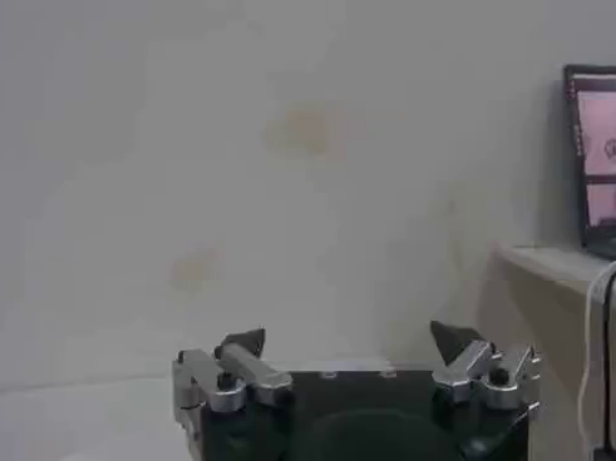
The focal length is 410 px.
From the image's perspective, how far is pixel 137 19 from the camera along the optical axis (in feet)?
1.594

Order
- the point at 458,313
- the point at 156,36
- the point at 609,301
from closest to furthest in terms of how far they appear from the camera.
the point at 609,301 → the point at 156,36 → the point at 458,313

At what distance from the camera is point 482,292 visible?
2.052 ft

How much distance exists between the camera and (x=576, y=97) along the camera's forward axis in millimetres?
562

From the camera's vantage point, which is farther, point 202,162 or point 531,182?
point 531,182

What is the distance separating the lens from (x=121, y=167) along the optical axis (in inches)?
20.23

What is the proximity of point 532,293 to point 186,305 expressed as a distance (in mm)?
534

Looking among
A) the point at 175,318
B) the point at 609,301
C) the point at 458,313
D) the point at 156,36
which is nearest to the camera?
the point at 609,301

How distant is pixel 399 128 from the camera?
55.7 cm

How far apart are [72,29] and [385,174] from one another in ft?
1.363

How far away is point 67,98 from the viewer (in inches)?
19.33

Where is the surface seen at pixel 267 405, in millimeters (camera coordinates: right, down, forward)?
(-12, 52, 122)

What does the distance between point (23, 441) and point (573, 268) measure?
641 millimetres

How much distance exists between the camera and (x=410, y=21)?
0.532 metres

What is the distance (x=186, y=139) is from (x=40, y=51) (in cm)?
18.1

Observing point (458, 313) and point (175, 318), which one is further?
point (458, 313)

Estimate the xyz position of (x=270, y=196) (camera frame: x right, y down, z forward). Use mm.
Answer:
(-49, -45, 548)

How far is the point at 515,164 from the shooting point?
59.5 cm

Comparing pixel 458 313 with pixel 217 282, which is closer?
pixel 217 282

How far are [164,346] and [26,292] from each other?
0.180 meters

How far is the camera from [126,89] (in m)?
0.498

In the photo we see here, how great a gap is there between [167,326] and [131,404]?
4.10 inches

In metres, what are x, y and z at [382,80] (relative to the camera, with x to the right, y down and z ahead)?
(0.099, -0.199, 0.542)
